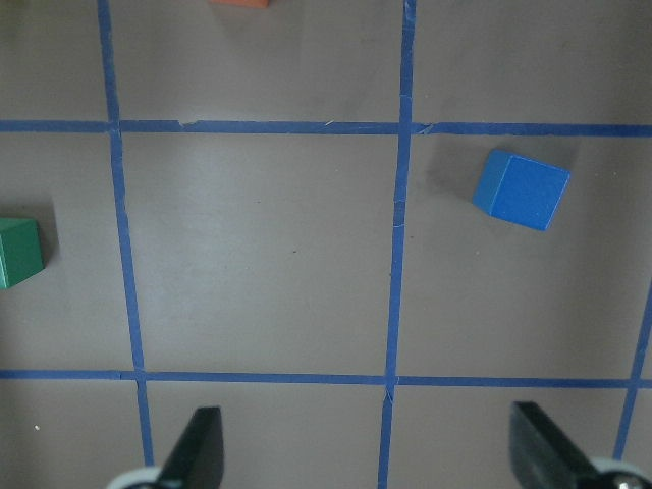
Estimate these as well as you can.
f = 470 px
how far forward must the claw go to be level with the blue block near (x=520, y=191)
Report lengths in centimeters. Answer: Approximately 20.8 centimeters.
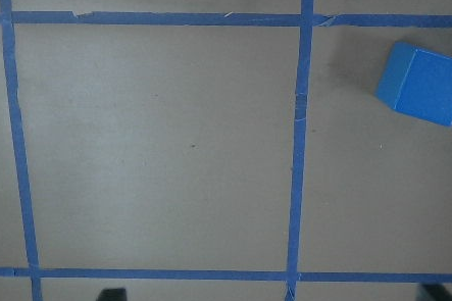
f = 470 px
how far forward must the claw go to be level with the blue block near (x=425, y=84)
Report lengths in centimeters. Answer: Approximately 19.7 centimeters.
